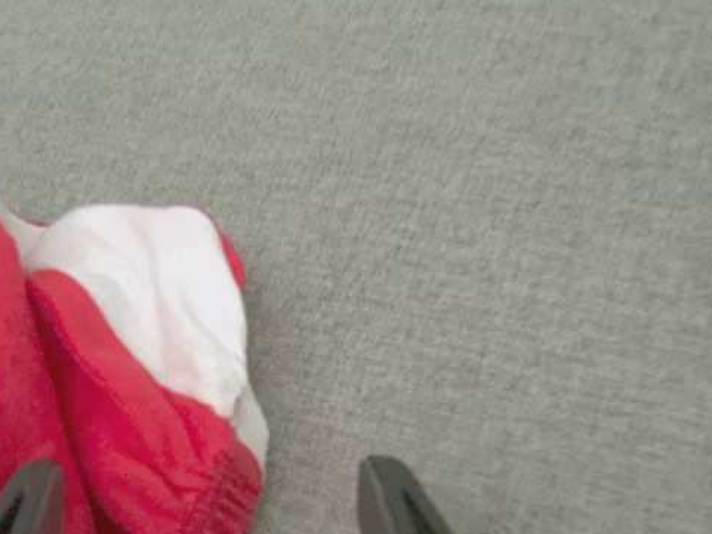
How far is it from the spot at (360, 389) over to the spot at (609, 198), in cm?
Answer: Close to 5.7 centimeters.
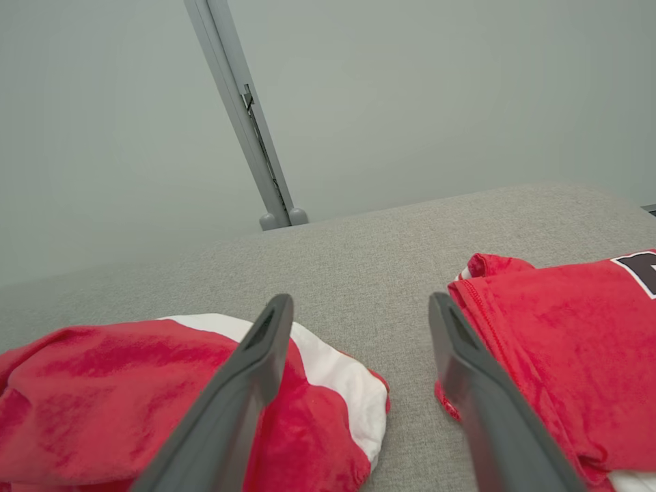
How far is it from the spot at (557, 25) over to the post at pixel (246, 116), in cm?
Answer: Close to 58.6 centimeters.
